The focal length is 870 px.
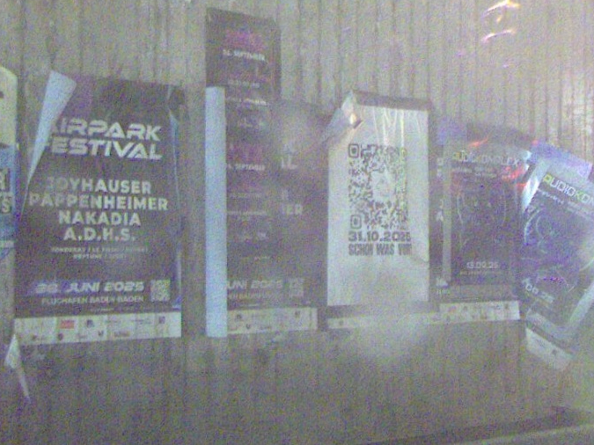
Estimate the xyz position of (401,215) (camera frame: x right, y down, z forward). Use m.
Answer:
(0.43, -0.03, 3.66)

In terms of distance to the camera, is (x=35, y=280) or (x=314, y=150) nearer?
(x=35, y=280)

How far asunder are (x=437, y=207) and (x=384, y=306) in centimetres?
50

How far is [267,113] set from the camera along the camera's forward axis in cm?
323

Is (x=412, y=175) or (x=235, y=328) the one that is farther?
(x=412, y=175)

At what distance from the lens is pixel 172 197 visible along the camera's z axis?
9.80ft

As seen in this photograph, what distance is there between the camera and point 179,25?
3.00 metres

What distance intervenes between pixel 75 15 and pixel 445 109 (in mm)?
1724

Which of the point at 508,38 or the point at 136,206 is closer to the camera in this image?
the point at 136,206

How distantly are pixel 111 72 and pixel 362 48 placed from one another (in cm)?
114

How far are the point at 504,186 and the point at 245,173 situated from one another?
1.44 metres

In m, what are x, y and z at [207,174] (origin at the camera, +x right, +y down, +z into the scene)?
(-0.32, -0.16, 3.01)

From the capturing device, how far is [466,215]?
3910 mm

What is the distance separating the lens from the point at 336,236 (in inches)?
135

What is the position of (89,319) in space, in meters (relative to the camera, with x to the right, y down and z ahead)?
(-0.68, 0.31, 2.77)

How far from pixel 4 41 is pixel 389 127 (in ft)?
5.39

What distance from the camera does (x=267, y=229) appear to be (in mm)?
3212

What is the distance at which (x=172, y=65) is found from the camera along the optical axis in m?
2.99

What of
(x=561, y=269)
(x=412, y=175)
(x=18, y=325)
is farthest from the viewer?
(x=561, y=269)

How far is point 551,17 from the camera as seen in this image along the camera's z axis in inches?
169

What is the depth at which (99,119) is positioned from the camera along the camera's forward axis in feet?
9.22

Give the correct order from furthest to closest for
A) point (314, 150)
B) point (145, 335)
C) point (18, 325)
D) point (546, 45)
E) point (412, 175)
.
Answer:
point (546, 45)
point (412, 175)
point (314, 150)
point (145, 335)
point (18, 325)

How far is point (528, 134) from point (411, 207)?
789mm
